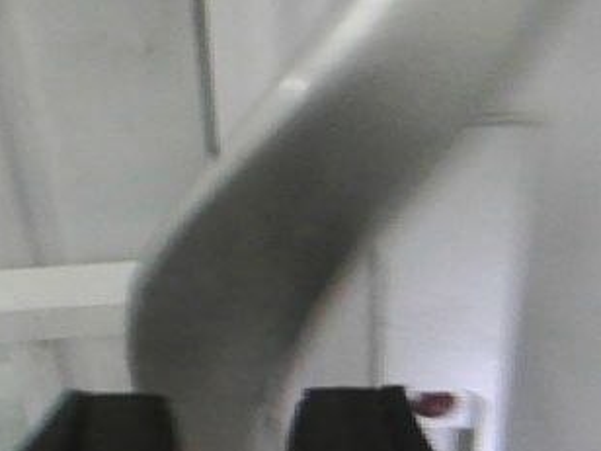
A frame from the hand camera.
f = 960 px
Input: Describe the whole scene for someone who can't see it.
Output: A blurry close-up shows a thick, curved grey bar sweeping diagonally in front of pale, whitish panels. Two dark gripper tips poke in at the bottom edge, and a small dark red item sits near the lower right.
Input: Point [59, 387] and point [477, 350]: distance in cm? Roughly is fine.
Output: 11 centimeters
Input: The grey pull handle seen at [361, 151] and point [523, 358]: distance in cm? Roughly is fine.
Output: 16 centimeters
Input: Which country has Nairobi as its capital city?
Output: Nairobi is the capital of Kenya.
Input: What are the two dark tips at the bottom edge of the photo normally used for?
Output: They are most likely gripper fingers, which are used for grasping and holding objects.
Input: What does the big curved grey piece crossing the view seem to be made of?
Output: It seems to be made of metal or smooth plastic, though the blur makes it hard to be certain.
